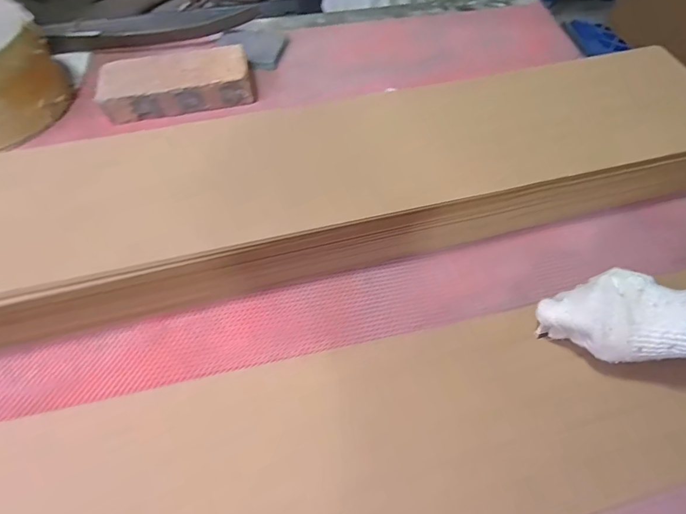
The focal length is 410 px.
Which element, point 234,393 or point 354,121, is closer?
point 234,393

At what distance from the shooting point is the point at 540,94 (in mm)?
492

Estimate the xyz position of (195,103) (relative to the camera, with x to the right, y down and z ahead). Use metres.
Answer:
(-0.227, -0.238, 0.671)

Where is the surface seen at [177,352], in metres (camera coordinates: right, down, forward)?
(-0.176, 0.104, 0.454)

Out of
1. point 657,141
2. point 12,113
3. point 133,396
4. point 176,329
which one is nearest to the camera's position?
point 133,396

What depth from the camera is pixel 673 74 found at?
1.759ft

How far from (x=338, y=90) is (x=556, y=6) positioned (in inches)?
85.08

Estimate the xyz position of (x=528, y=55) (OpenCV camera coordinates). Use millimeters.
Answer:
(320, -345, 690)

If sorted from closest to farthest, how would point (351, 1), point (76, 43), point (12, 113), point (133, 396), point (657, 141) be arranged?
point (133, 396), point (657, 141), point (12, 113), point (76, 43), point (351, 1)

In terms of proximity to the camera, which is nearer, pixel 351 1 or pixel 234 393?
pixel 234 393

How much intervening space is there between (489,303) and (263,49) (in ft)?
1.957

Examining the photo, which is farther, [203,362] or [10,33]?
[10,33]

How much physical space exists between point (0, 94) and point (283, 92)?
1.263 feet

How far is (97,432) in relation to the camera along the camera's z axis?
408 mm

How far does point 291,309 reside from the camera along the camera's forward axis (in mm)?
476

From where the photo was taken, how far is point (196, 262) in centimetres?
47.8

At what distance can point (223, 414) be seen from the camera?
456 millimetres

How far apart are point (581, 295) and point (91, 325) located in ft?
1.694

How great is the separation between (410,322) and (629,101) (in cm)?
42.8

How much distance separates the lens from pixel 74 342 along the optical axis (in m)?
0.471

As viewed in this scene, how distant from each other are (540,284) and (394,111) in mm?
283

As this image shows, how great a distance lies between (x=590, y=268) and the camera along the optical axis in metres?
0.474

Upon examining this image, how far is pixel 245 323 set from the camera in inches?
18.49
